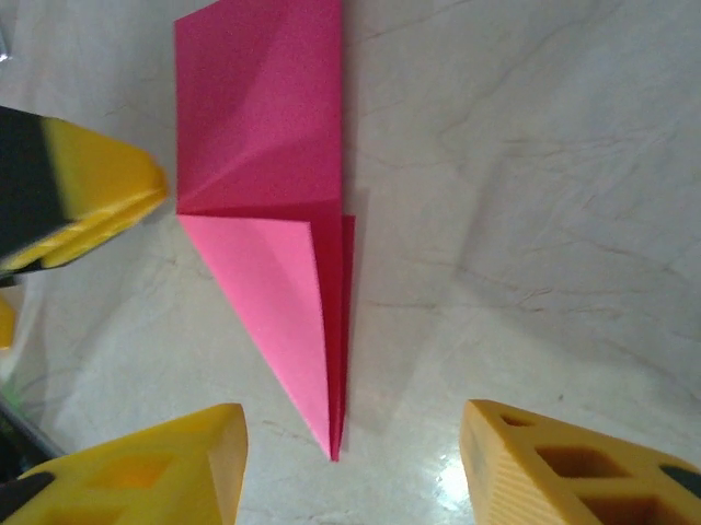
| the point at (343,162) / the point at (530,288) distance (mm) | 82 |
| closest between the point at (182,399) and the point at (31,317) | point at (182,399) |
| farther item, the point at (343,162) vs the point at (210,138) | point at (210,138) |
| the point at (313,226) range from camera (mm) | 169 |
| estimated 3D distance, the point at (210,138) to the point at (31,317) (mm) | 237 |
